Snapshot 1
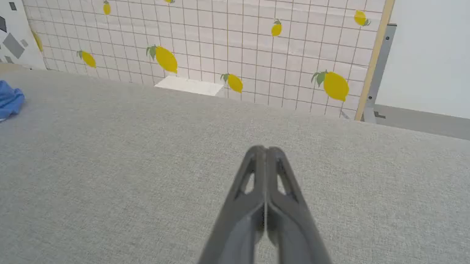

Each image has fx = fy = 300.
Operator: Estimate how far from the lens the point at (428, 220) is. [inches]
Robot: 11.2 inches
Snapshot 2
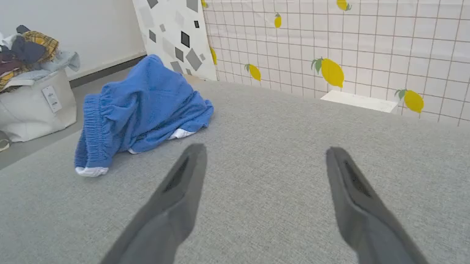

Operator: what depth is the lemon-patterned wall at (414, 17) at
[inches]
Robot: 28.3 inches
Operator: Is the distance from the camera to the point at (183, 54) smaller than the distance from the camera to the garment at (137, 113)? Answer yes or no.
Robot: no
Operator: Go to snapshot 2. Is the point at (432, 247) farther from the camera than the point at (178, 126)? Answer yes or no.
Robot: no
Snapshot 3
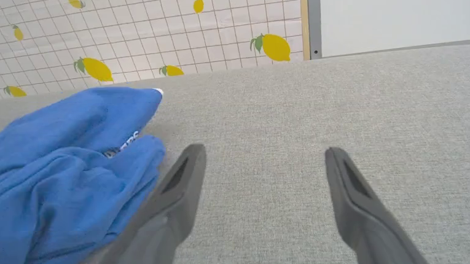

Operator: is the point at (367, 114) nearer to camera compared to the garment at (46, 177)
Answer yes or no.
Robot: no
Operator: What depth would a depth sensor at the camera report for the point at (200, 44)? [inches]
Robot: 36.0 inches
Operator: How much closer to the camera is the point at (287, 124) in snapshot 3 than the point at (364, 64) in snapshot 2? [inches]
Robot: 22.9 inches
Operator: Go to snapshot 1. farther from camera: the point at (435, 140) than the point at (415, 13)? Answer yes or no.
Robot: no
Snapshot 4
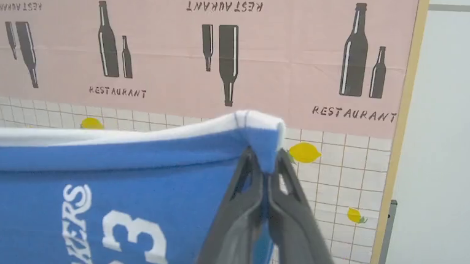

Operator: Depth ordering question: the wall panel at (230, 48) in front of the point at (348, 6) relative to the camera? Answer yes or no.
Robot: no
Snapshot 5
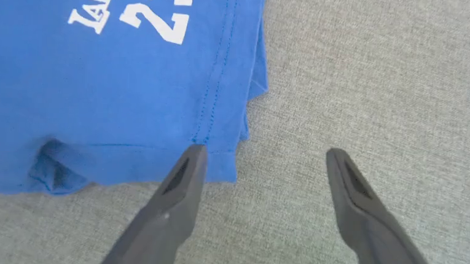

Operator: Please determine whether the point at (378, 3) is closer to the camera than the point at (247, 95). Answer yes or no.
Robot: no
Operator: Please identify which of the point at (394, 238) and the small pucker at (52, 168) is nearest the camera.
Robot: the point at (394, 238)
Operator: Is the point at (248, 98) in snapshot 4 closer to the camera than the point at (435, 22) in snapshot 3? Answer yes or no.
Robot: yes
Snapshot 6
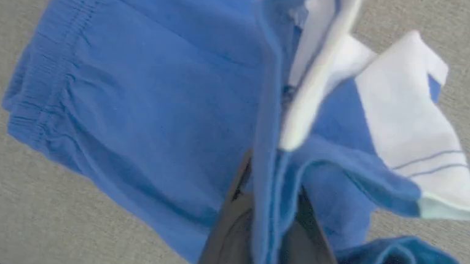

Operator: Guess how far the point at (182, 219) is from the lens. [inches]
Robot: 6.3 inches
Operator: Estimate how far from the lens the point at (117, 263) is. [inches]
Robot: 7.3 inches
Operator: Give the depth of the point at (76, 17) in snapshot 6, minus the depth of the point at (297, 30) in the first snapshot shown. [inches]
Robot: -27.8 inches
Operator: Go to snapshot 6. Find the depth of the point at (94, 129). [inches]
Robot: 6.4 inches
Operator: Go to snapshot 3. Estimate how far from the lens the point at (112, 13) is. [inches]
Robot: 35.0 inches
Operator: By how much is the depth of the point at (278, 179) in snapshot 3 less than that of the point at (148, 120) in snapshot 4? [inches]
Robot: 22.5 inches
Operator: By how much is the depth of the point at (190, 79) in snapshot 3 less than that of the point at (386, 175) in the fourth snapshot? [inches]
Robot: 8.5 inches
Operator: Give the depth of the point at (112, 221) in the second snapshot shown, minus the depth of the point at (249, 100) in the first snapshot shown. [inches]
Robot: -28.8 inches
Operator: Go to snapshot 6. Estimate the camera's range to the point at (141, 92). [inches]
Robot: 6.3 inches
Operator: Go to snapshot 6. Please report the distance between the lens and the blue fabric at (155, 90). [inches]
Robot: 6.3 inches
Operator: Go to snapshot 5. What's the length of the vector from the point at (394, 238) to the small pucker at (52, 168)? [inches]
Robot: 5.1 inches
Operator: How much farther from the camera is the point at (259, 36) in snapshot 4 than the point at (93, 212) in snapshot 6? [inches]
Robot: 18.1 inches
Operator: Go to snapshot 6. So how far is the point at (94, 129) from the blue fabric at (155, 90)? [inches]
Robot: 1.5 inches
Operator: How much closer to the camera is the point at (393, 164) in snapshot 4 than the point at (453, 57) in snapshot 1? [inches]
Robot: 11.5 inches
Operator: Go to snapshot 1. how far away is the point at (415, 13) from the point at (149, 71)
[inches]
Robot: 35.4 inches
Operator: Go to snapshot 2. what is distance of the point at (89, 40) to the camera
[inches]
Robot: 71.0 inches
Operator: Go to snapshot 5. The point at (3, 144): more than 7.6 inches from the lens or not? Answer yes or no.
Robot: no
